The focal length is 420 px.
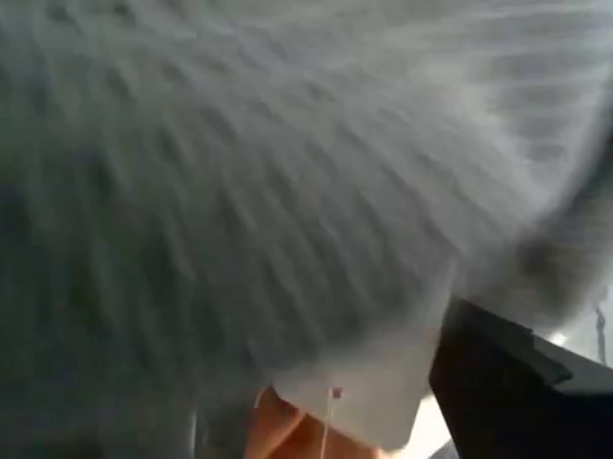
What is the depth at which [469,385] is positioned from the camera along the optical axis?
8.1 cm

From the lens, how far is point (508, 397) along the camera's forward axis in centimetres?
6.9

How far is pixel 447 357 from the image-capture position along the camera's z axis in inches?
3.55

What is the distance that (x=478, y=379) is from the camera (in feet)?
0.26

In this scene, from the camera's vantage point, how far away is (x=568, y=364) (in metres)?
0.07

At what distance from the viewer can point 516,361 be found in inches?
2.64

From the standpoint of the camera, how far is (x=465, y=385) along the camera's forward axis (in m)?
0.08

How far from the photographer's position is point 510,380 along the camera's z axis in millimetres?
68

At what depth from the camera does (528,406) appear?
0.210 feet
